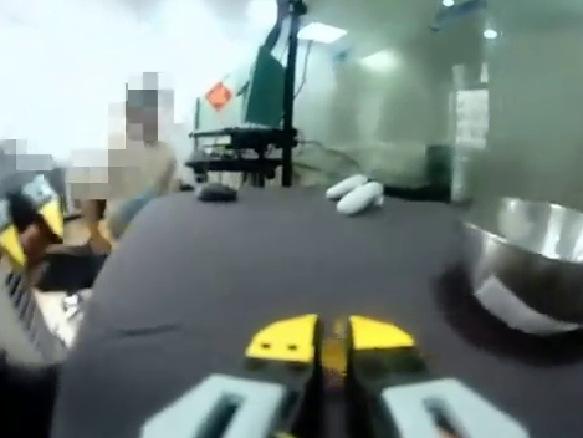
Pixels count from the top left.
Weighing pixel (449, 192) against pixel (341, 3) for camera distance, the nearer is pixel (449, 192).
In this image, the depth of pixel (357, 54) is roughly 0.899 meters.
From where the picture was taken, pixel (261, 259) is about 0.310 meters away.
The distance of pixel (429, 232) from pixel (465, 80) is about 0.425 meters.
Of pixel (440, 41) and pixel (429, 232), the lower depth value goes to pixel (429, 232).
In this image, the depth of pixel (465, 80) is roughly 0.474 meters.
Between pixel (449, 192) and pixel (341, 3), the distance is 1.055 meters.
